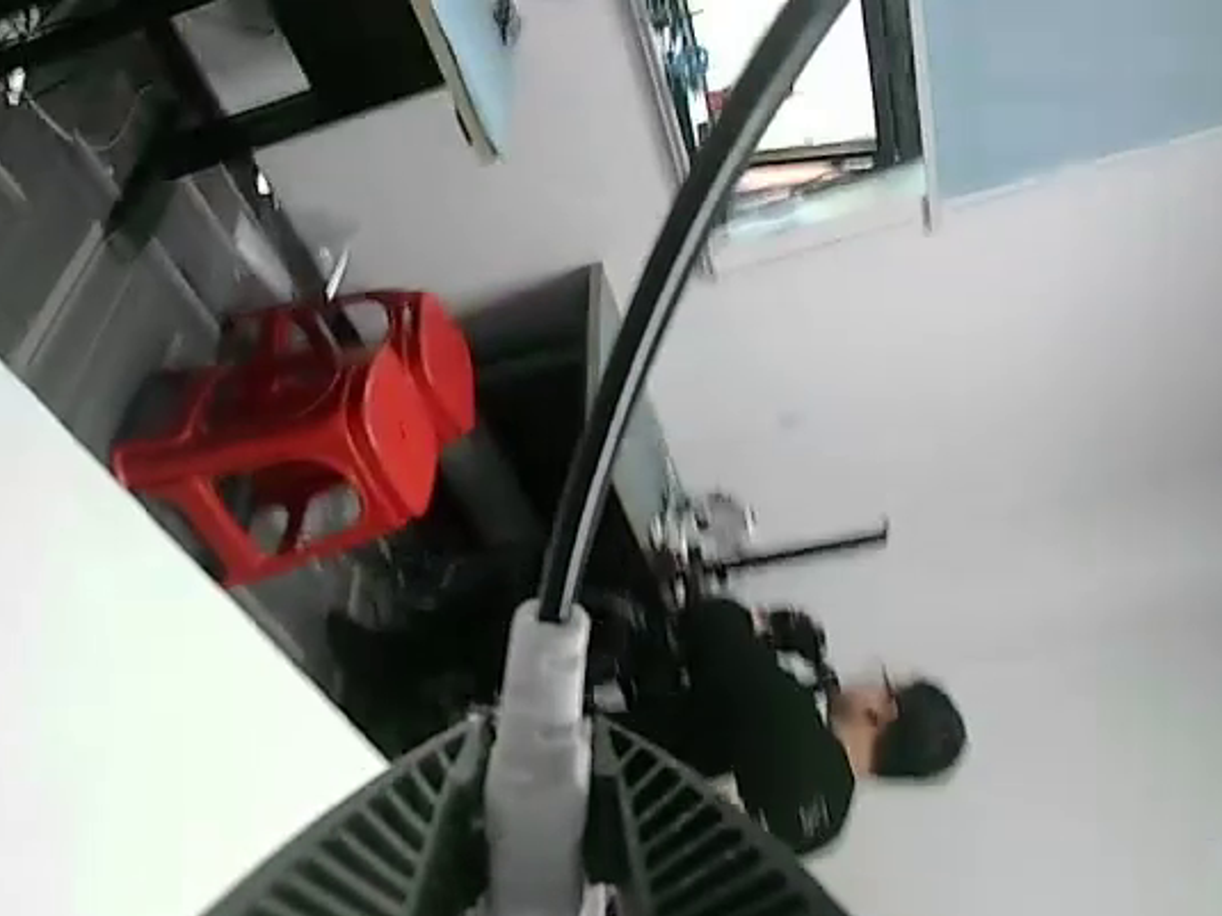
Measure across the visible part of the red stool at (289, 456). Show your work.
Real size ≈ 47.2 cm
Opposite edges: (207, 539), (394, 352)
Apparent size = √((394 - 207)² + (539 - 352)²) = 264 px
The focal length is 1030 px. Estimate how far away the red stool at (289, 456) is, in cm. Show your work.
Distance from the camera = focal length × real size / apparent size = 1030 × 47.2 / 264 = 184.2 cm
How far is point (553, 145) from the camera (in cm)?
226.2
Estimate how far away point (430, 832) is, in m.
0.103
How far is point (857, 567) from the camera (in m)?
3.372
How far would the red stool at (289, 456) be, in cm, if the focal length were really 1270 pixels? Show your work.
Distance from the camera = focal length × real size / apparent size = 1270 × 47.2 / 264 = 227.1 cm
